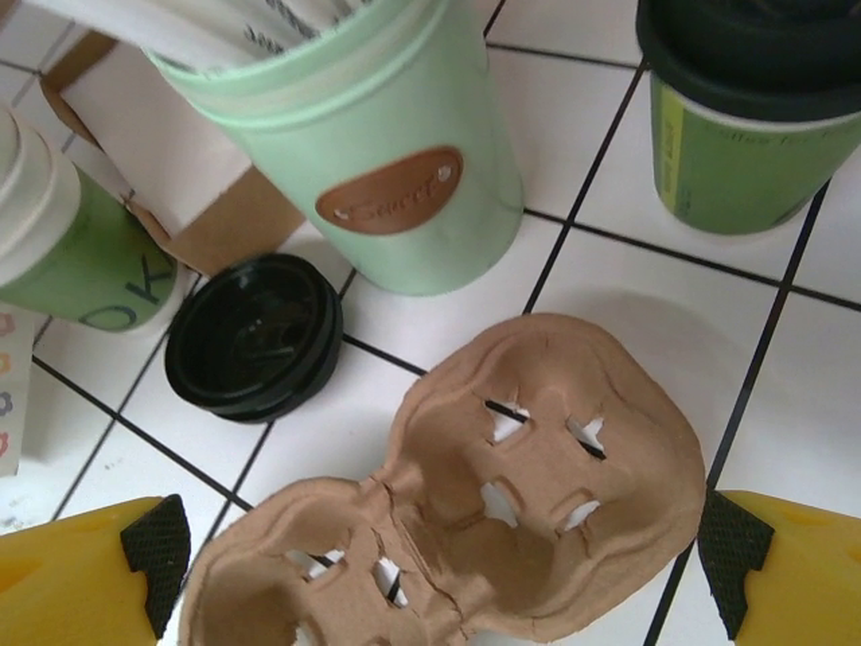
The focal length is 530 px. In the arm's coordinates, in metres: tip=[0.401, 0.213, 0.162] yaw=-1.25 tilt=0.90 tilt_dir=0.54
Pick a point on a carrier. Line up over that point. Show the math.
Carrier: pixel (632, 459)
Going straight down, the gripper lands at: (535, 543)
Offset right in the picture ≈ 0.042 m
Offset up in the picture ≈ 0.029 m
Picture right, in the arm's axes = (cos(yaw), sin(yaw)) = (cos(-1.25), sin(-1.25)) = (0.315, -0.949)
Picture up, in the arm's axes = (-sin(yaw), cos(yaw)) = (0.949, 0.315)
Move = offset right * picture right + offset up * picture up = 0.042 * (0.315, -0.949) + 0.029 * (0.949, 0.315) = (0.041, -0.031) m
Goal = tip + move = (0.401, 0.213) + (0.041, -0.031) = (0.442, 0.182) m
Length of the move = sqrt(0.041^2 + (-0.031)^2) = 0.051 m
Lined up already (within 0.02 m)? 0.051 >= 0.02, so no
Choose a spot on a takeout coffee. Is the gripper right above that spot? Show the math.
Takeout coffee: pixel (754, 162)
Going straight down, the gripper lands at: (535, 543)
Offset right in the picture ≈ 0.091 m
Offset up in the picture ≈ 0.113 m
Picture right, in the arm's axes = (cos(yaw), sin(yaw)) = (cos(-1.25), sin(-1.25)) = (0.315, -0.949)
Picture up, in the arm's axes = (-sin(yaw), cos(yaw)) = (0.949, 0.315)
Move = offset right * picture right + offset up * picture up = 0.091 * (0.315, -0.949) + 0.113 * (0.949, 0.315) = (0.136, -0.051) m
Goal = tip + move = (0.401, 0.213) + (0.136, -0.051) = (0.537, 0.162) m
Length of the move = sqrt(0.136^2 + (-0.051)^2) = 0.145 m
Lined up (within 0.02 m)? 0.145 >= 0.02, so no
